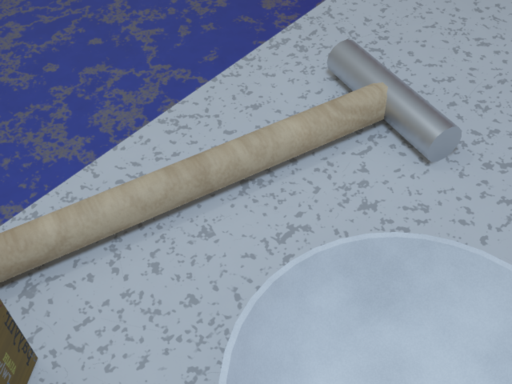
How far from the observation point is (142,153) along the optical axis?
0.40 meters

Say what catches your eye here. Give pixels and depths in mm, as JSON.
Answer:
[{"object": "hammer", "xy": [238, 161], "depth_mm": 360}]

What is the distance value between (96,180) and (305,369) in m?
0.18

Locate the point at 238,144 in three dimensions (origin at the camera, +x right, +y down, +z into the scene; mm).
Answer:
(-10, -28, 364)

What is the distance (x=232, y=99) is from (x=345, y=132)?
0.09 m

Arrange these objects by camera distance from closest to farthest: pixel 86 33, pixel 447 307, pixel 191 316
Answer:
pixel 447 307 → pixel 191 316 → pixel 86 33

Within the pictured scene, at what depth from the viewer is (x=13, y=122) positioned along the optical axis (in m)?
1.60

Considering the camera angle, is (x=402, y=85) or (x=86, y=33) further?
(x=86, y=33)

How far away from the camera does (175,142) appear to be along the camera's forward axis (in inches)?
15.94

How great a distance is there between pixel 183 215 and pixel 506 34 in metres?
0.30

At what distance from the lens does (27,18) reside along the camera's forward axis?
194.3 cm

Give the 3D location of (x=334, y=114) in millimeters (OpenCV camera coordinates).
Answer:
(49, -48, 381)

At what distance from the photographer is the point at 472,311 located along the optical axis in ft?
0.95

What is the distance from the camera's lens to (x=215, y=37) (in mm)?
1829

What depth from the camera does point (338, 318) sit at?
0.30 m

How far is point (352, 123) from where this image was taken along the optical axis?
0.39 metres

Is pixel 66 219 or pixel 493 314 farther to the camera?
pixel 66 219

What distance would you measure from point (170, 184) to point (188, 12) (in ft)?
5.54
